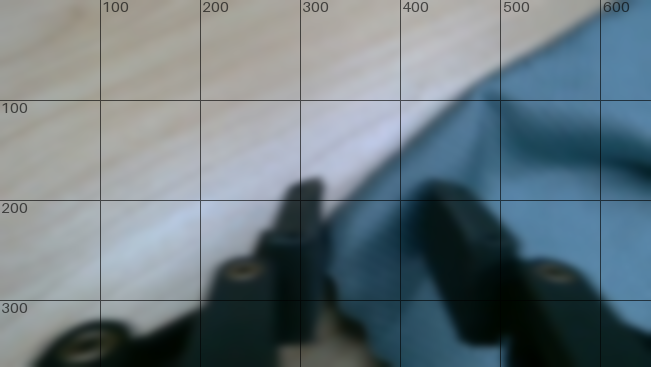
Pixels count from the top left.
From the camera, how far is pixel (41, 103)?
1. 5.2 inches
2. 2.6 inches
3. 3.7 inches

1

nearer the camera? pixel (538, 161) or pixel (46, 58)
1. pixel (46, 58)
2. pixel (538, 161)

2

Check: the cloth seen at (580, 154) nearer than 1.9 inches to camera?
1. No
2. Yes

1

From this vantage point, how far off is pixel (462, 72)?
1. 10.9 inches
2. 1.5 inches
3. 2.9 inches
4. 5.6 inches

4

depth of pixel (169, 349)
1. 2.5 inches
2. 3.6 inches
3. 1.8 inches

1

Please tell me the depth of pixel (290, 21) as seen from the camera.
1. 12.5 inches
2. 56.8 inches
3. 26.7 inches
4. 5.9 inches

4

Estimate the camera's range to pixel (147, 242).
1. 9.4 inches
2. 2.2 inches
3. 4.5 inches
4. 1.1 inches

3

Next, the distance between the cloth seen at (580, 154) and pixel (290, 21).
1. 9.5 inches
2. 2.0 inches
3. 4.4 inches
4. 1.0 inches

3

